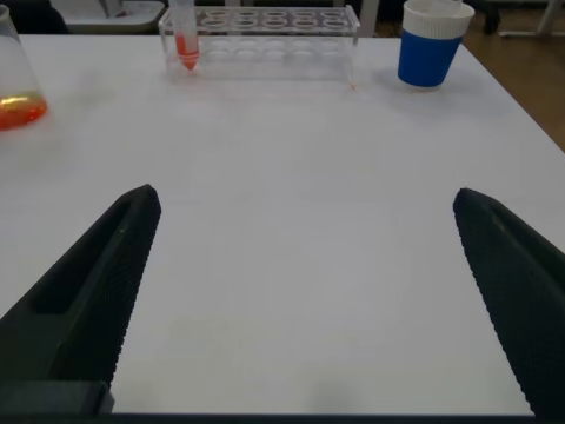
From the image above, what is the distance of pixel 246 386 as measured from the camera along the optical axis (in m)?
0.221

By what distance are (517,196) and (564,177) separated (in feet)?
0.214

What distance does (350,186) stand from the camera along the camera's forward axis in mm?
353

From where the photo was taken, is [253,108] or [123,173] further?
[253,108]

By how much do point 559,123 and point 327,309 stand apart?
2125mm

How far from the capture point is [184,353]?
0.235 meters

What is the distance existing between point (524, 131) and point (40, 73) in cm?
61.5

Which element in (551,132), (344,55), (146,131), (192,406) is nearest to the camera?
(192,406)

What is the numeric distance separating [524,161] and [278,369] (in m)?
0.326

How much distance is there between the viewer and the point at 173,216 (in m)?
0.321

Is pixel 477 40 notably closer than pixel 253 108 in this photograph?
No

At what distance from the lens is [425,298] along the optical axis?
26.8 cm

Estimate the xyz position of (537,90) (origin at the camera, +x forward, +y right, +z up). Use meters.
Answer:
(2.120, 1.411, 0.674)

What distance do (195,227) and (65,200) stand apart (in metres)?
0.124

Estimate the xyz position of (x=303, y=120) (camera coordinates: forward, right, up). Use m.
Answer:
(0.435, 0.023, 0.103)

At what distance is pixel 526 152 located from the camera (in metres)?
0.398

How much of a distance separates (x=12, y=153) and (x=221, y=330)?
0.302 meters

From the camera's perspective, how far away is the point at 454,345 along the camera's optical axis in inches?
9.57

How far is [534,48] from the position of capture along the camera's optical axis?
2.558 m

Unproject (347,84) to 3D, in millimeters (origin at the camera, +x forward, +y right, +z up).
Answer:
(502, 85, 167)

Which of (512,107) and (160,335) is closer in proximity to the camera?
(160,335)

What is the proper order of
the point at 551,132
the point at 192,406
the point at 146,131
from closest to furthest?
the point at 192,406 < the point at 146,131 < the point at 551,132

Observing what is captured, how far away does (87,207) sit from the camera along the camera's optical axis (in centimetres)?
32.6
